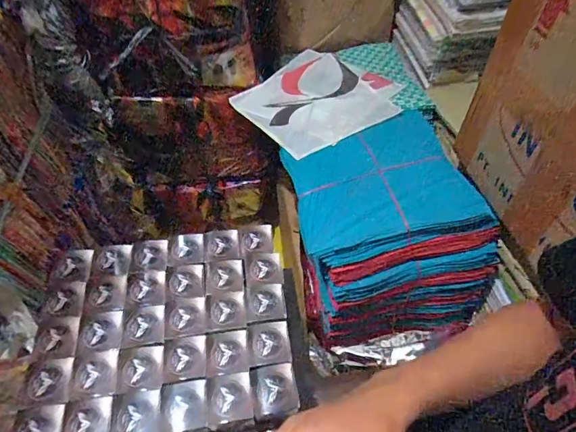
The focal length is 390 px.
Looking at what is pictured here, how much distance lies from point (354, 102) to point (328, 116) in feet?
0.285

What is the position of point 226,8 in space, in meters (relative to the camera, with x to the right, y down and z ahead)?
(-0.147, -0.498, 0.943)

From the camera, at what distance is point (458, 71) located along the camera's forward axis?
104.9cm

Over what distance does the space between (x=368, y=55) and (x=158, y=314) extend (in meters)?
0.966

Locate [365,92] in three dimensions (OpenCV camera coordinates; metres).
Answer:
(0.207, -0.332, 1.053)

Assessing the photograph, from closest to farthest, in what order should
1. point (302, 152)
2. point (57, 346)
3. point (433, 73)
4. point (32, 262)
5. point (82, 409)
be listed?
point (82, 409) → point (57, 346) → point (32, 262) → point (302, 152) → point (433, 73)

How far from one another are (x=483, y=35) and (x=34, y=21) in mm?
1089

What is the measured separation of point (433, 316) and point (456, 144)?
424 millimetres

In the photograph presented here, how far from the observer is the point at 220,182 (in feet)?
4.674

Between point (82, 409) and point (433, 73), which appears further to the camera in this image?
point (433, 73)

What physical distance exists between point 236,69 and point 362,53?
0.397 m

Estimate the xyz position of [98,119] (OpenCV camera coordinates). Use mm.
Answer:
(-587, -300, 1218)

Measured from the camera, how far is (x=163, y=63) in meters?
1.019

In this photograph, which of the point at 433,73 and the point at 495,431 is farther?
the point at 433,73

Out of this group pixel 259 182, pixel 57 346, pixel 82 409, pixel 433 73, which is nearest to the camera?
pixel 82 409

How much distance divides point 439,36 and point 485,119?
36.5 cm

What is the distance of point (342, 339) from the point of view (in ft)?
3.413

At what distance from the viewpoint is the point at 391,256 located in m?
0.800

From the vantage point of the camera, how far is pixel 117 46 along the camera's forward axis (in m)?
1.005

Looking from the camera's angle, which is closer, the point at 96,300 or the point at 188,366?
the point at 188,366

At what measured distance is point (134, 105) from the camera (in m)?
1.173

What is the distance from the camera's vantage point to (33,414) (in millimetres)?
499

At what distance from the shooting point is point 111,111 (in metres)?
1.196
